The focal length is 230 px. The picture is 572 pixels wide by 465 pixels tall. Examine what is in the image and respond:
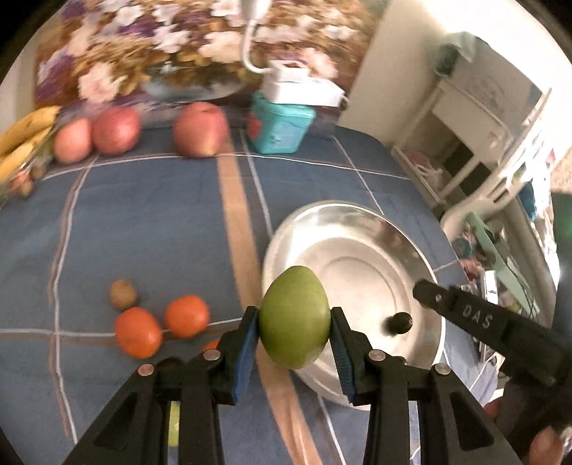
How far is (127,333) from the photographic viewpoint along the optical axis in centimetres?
12.2

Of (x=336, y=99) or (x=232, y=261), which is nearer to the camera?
(x=232, y=261)

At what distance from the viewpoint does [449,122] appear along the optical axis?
401mm

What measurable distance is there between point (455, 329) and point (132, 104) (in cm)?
61.9

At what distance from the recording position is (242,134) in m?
0.35

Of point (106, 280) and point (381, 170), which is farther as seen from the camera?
point (381, 170)

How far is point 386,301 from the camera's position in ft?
0.82

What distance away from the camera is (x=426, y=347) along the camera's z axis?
8.08 inches

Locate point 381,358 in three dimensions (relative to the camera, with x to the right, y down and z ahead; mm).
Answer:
(38, 49, 73)

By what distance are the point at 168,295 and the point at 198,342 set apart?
4.9 centimetres

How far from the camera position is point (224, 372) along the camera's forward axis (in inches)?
2.76

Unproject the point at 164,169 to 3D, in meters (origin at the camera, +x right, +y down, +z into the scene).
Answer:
(-0.154, -0.083, 0.252)

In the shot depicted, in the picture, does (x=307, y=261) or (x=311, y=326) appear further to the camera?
(x=307, y=261)

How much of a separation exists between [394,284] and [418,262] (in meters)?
0.05

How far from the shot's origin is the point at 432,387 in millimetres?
55

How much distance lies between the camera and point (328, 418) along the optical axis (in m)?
0.15

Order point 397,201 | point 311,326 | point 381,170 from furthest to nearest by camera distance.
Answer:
1. point 381,170
2. point 397,201
3. point 311,326

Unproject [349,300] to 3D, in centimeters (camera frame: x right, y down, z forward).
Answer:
(7.0, 7.4, 23.4)

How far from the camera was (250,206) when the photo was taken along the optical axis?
0.833 feet

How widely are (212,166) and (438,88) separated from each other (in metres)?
0.57

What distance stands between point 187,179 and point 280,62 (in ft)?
0.64

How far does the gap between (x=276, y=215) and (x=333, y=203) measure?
0.227ft

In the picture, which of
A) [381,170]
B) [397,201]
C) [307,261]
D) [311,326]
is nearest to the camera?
[311,326]
